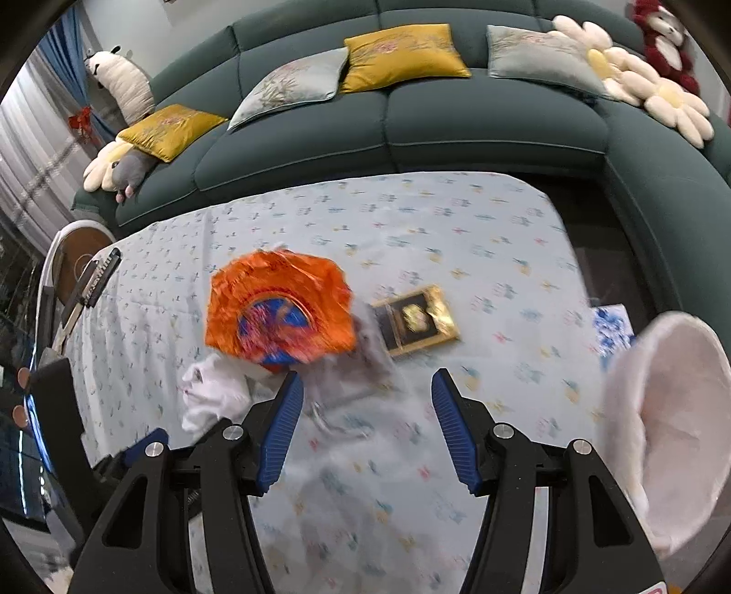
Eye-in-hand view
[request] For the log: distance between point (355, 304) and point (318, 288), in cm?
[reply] Around 7.0 cm.
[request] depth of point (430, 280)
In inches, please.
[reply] Around 11.1 in.
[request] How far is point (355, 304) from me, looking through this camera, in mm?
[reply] Around 272 mm.
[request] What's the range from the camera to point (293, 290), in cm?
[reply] Around 21.7 cm.
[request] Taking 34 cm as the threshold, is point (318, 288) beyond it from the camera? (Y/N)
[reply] N.
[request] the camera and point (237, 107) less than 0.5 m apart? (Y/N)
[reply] N.
